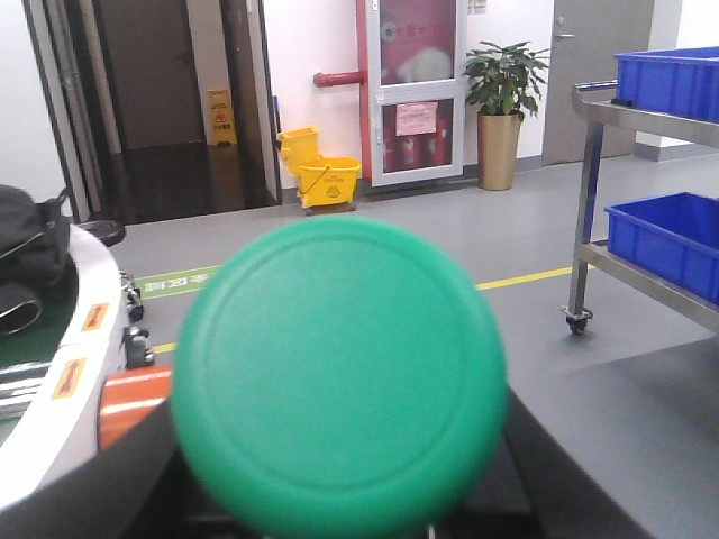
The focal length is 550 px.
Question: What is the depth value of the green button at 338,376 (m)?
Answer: 0.07

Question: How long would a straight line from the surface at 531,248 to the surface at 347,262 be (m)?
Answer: 3.08

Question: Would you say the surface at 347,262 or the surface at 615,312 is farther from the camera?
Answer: surface at 615,312

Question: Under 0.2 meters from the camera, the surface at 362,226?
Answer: Yep.

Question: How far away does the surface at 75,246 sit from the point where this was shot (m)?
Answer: 1.02

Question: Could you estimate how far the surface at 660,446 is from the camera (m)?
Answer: 1.61

